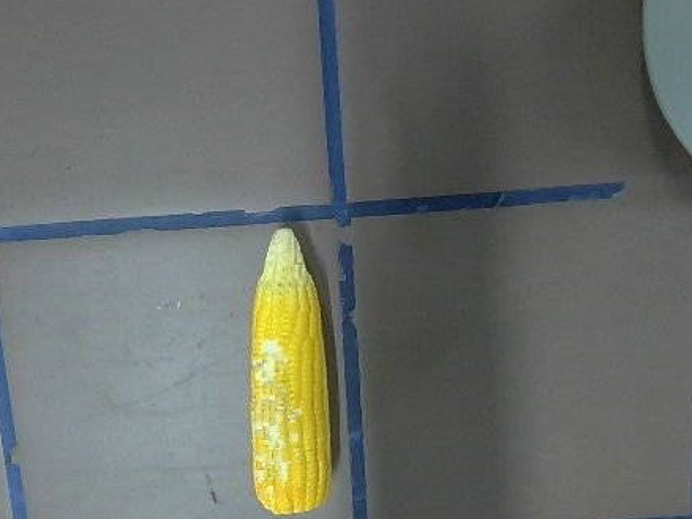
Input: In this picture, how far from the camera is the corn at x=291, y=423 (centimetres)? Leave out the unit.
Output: 46.8
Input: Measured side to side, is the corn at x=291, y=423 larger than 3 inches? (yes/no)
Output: no
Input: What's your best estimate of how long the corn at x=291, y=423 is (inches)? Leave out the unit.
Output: 7.3
